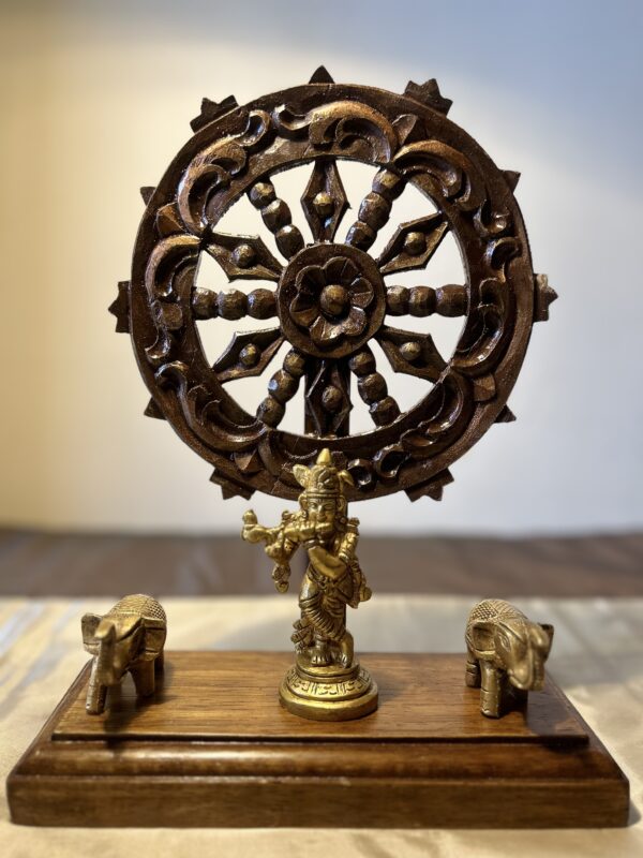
[request] How long is the wooden base platform near (316, 763), measured along its longest visible side?
Options: 9.6 cm | 18.7 cm
[reply] 18.7 cm
[request] Looking at the picture, what's the actual width of the brass elephant figurine near (124, 647)?
Options: 0.9 cm | 1.6 cm | 2.9 cm
[reply] 2.9 cm
[request] Looking at this picture, how long is the brass krishna figurine near (320, 594)?
Options: 4.4 cm | 6.1 cm | 12.2 cm | 8.6 cm
[reply] 8.6 cm
[request] How far would I have to move to get from the wooden base platform near (316, 763) to the brass elephant figurine near (124, 647) in a straight line?
Options: 7.1 cm | 12.7 cm
[reply] 7.1 cm
